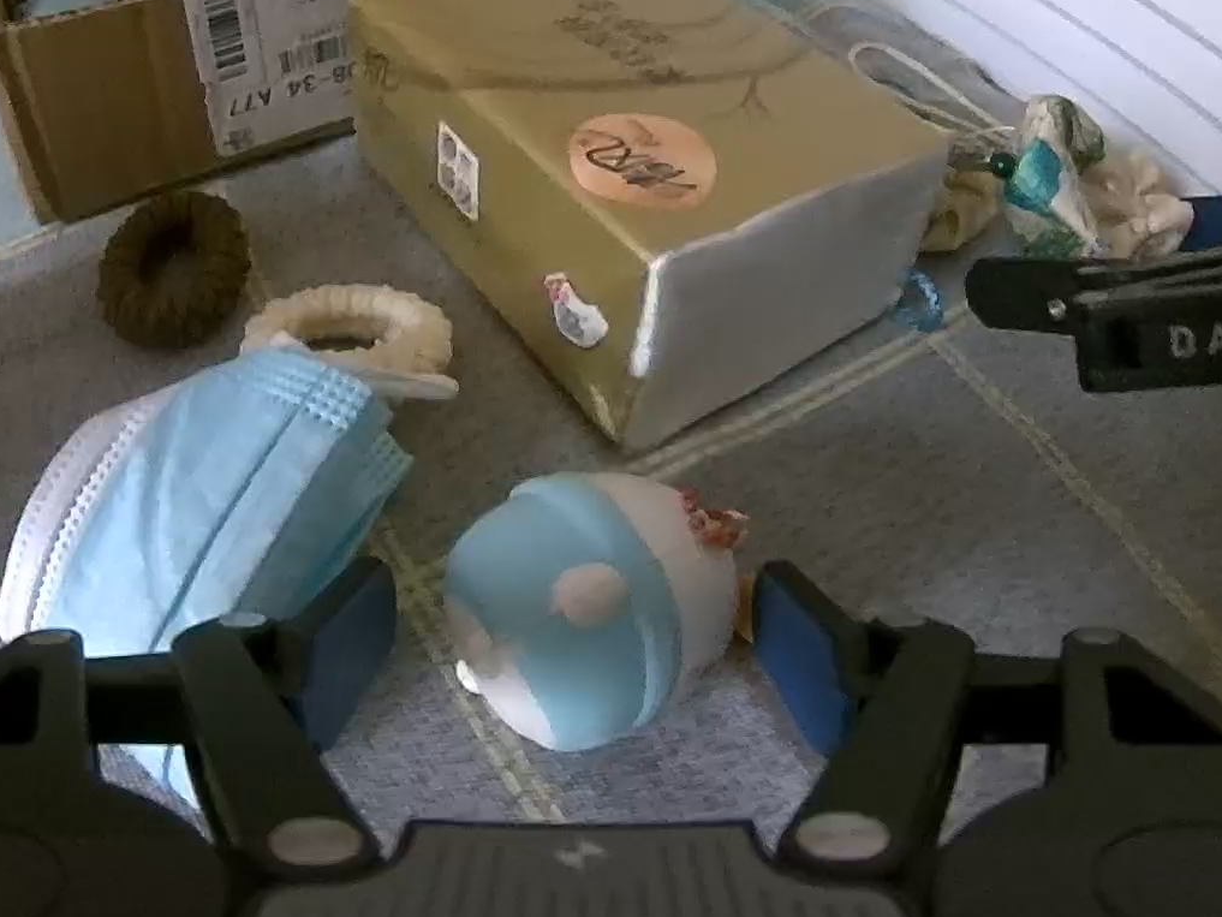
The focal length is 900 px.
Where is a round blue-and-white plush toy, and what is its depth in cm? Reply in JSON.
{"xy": [585, 596], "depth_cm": 12.9}
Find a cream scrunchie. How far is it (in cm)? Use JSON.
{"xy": [405, 335], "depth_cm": 19.8}
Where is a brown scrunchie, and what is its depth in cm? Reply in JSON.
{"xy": [171, 281], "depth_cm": 21.2}
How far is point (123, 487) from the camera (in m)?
0.14
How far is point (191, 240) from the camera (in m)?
0.22
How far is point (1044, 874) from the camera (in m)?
0.05
